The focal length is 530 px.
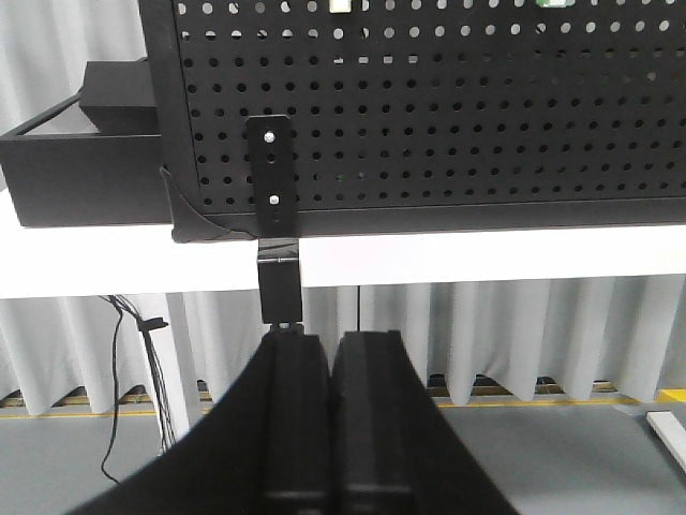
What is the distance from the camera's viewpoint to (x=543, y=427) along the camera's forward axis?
52.91 inches

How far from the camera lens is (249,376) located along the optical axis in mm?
97

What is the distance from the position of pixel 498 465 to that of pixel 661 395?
536 millimetres

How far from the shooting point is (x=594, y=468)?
1.233 meters

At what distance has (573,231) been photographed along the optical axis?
1.341ft

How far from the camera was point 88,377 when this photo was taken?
51.94 inches

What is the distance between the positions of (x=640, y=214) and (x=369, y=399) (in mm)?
390

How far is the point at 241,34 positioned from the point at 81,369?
1.210 metres

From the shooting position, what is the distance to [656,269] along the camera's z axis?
0.394 meters

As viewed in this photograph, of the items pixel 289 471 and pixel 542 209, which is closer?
pixel 289 471

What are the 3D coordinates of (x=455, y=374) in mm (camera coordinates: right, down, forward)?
(317, 354, 1352)

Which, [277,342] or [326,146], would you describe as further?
[326,146]

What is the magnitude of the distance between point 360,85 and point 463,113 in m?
0.073

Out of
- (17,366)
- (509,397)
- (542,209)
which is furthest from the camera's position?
(509,397)

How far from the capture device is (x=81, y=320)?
125.1cm

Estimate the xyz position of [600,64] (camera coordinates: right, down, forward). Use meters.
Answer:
(0.177, -0.112, 0.349)

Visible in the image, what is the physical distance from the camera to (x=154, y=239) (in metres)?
0.411

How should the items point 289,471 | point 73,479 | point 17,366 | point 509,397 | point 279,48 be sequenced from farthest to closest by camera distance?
point 509,397 > point 17,366 > point 73,479 > point 279,48 > point 289,471

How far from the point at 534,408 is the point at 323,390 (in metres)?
1.478

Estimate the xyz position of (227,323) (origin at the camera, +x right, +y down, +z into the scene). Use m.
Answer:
(-0.253, 0.216, 1.305)

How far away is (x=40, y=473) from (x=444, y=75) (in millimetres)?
1323

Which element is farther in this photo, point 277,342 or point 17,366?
point 17,366

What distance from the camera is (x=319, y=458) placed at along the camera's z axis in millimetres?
76
